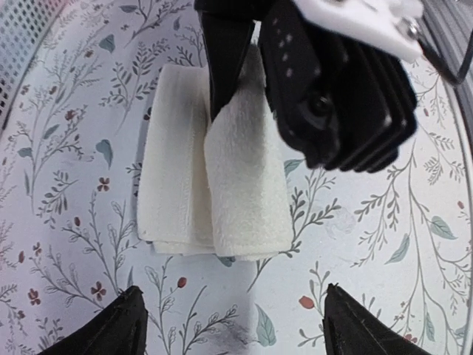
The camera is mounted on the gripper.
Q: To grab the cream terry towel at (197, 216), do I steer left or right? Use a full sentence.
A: To reach the cream terry towel at (197, 216), the hand has to go left.
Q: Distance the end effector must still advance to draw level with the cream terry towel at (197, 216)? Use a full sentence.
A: For the fingertips to be even with the cream terry towel at (197, 216), the arm must advance 68 mm.
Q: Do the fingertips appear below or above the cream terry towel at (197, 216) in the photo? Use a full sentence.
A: In the photo, the fingertips are below the cream terry towel at (197, 216).
